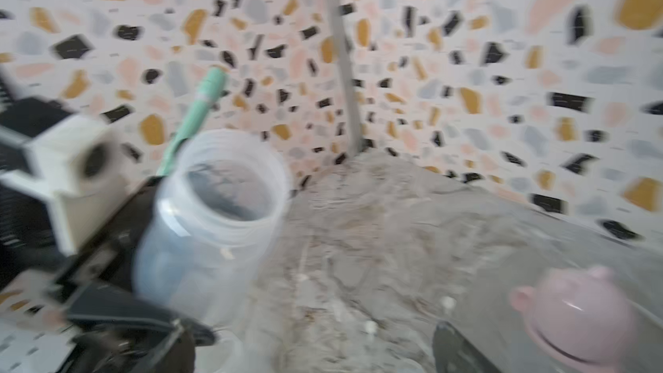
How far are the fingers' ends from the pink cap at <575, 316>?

~10.4 in

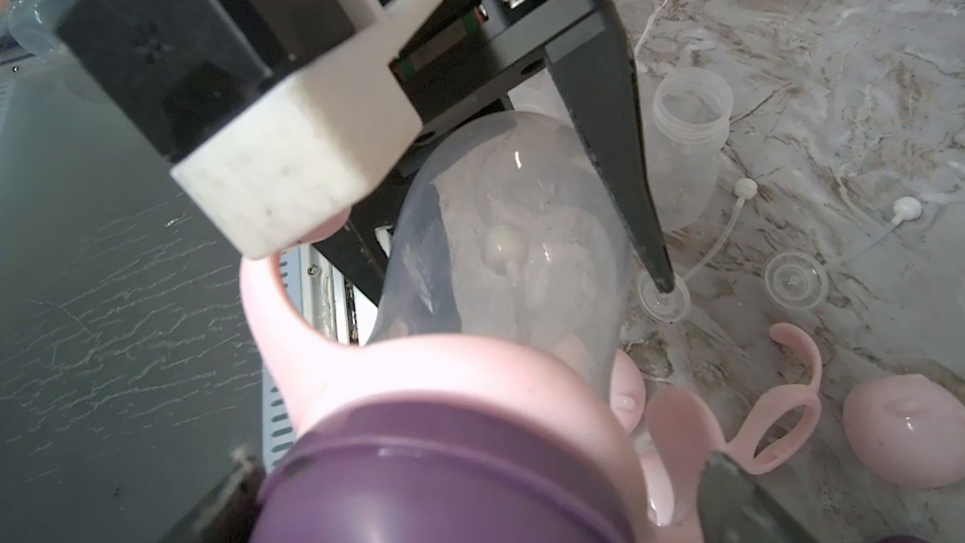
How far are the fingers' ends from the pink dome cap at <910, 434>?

~14.3 in

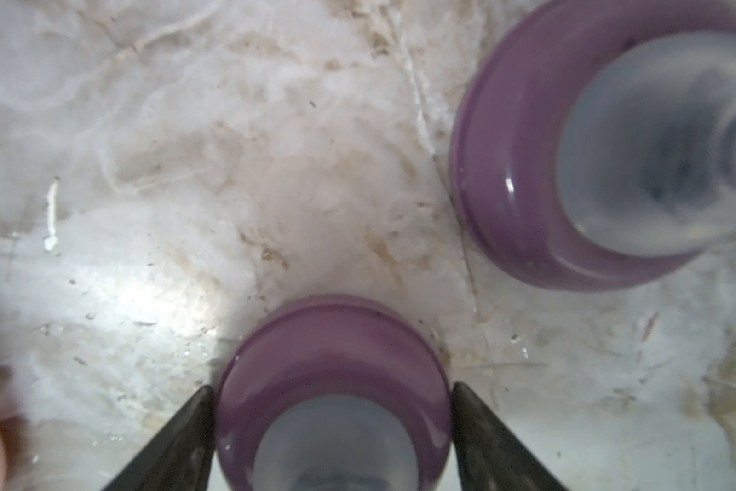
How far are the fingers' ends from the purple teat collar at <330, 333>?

~1.2 in

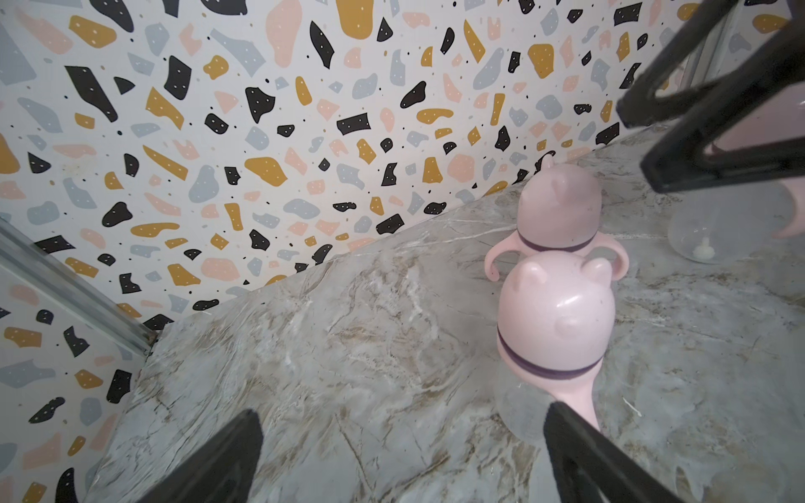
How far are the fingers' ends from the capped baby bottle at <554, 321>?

~4.6 in

